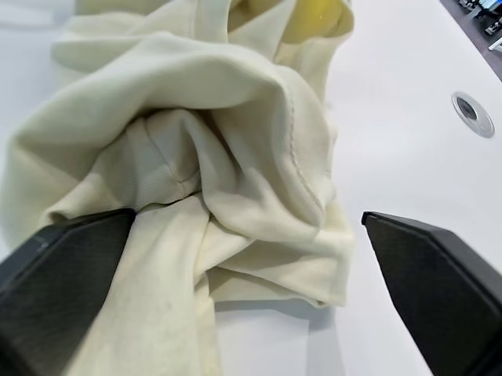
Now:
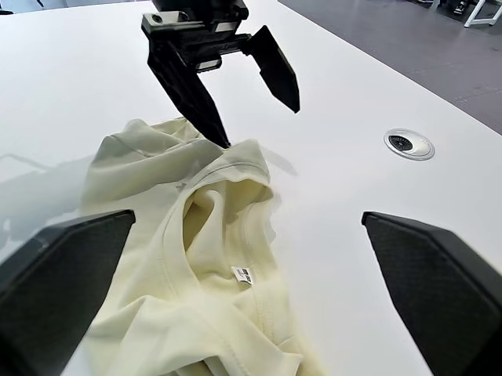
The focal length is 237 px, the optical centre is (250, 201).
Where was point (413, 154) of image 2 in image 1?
[477, 126]
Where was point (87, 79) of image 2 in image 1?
out of view
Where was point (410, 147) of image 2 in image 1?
[474, 117]
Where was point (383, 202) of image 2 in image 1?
[445, 163]
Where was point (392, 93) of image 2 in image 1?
[462, 56]
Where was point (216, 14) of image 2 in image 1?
out of view
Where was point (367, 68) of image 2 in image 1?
[440, 18]
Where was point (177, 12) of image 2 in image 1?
out of view
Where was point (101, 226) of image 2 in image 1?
on the gripper
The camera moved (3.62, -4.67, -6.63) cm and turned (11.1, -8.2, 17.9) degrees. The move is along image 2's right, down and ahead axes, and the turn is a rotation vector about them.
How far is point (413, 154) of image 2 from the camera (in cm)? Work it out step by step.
Same point in image 1: (477, 126)
Lens distortion: small
With the camera's turn undone = (477, 126) rotated by (-11.1, 8.2, -17.9) degrees = (499, 91)
Parallax in x = 499 - 413 = 86 px
Pixels from centre = 499 - 250 = 249 px
Depth = (focal length * move right - pixels from centre * move ahead) / parallax = (237 * 3.62 - 249 * (-6.63)) / 86 = (857.94 - (-1650.87)) / 86 = 2508.81 / 86 = 29.2 cm
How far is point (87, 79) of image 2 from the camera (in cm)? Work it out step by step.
Same point in image 1: out of view, so can't triangulate
Depth by eye: about 34.8 cm
